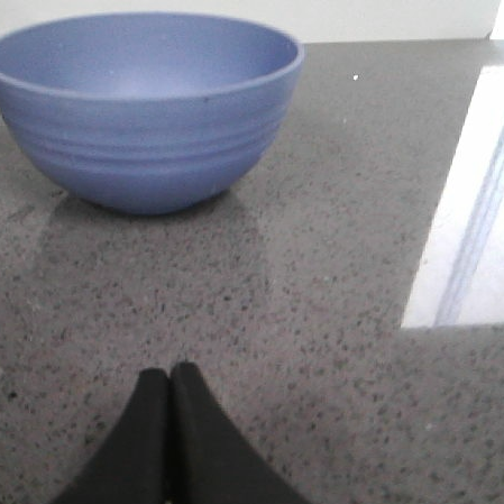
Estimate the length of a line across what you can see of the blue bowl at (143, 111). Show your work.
Actual size ≈ 12.3 cm
Edge pixels: (1, 113), (284, 113)
Size in the image = 284 − 1 = 283 px
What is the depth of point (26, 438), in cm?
16.6
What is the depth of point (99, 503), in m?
0.068
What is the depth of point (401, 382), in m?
0.184
